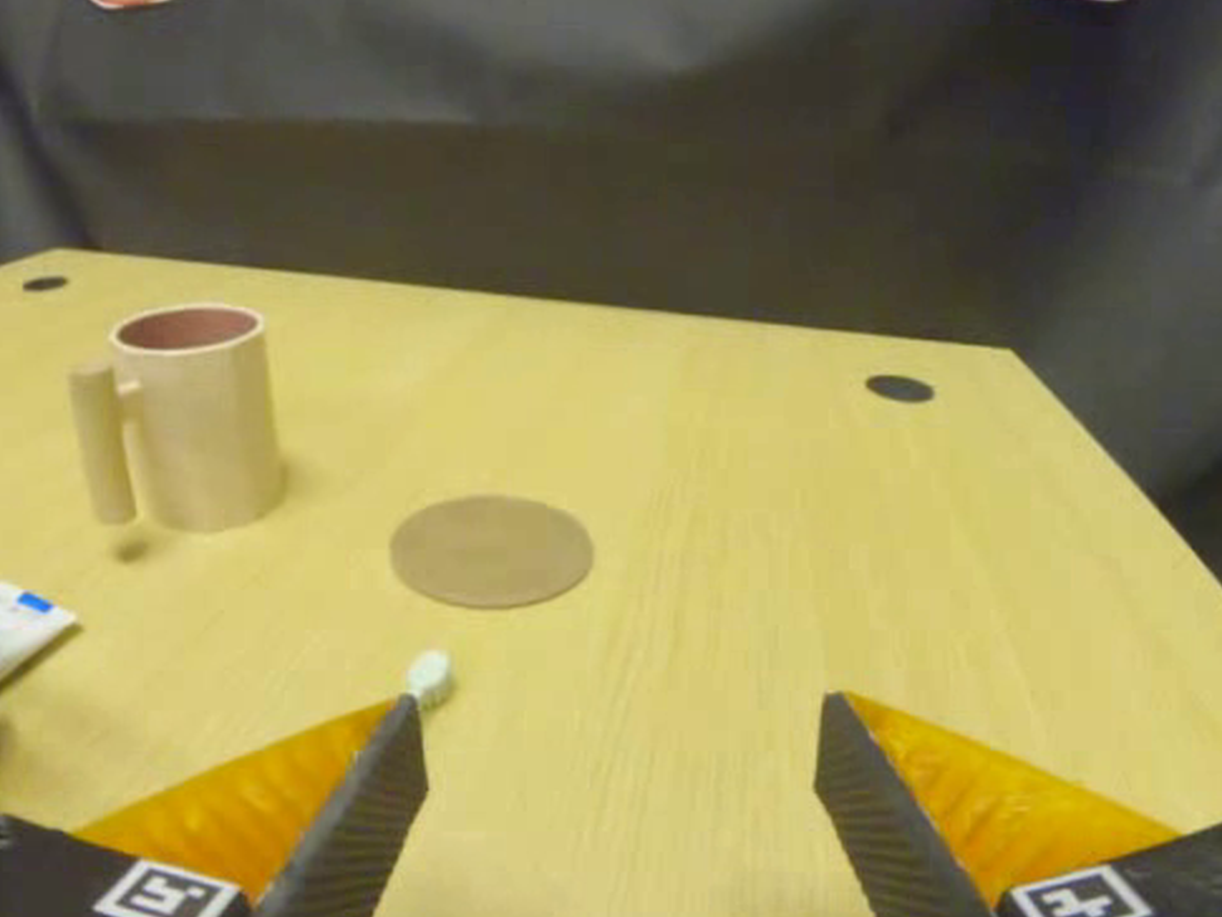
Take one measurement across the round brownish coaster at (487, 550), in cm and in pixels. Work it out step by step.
Real span ≈ 9.2 cm
Edges: (391, 552), (593, 552)
Apparent span = 593 − 391 = 202 px
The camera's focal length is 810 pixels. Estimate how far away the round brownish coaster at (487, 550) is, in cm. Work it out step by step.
Depth = focal length × real span / apparent span = 810 × 9.2 / 202 = 36.9 cm
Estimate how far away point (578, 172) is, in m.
0.74
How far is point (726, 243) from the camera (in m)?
0.74
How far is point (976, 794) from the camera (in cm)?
10.3
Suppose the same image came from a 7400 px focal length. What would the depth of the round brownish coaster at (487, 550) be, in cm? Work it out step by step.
Depth = focal length × real span / apparent span = 7400 × 9.2 / 202 = 337.0 cm
